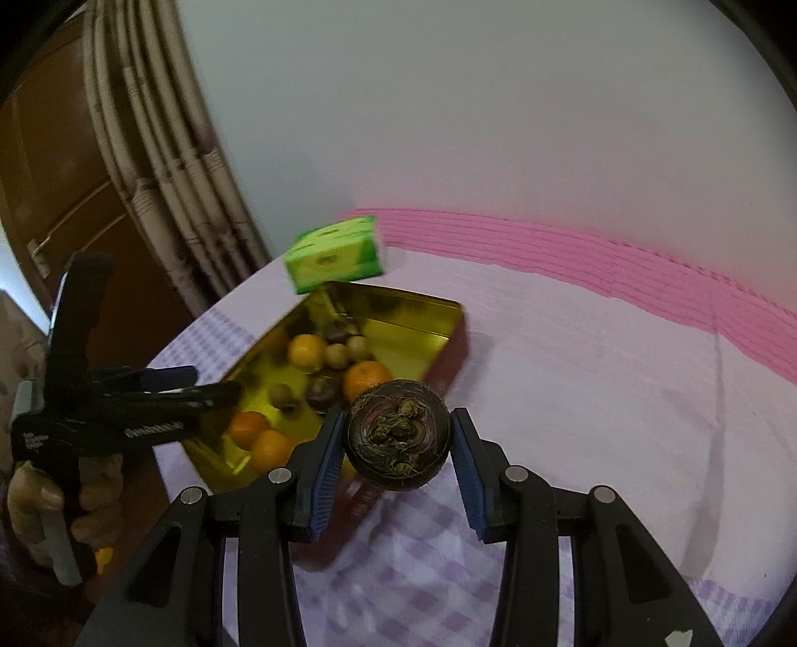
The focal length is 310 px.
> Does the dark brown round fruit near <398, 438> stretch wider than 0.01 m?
yes
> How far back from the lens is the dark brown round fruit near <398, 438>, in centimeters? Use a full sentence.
The dark brown round fruit near <398, 438> has a depth from the camera of 9.8 cm.
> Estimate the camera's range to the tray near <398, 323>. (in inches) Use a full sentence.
In this image, the depth of the tray near <398, 323> is roughly 12.9 in.
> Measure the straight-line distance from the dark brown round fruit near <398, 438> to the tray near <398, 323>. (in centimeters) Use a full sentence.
The 3D distance between the dark brown round fruit near <398, 438> and the tray near <398, 323> comes to 23.5 cm.
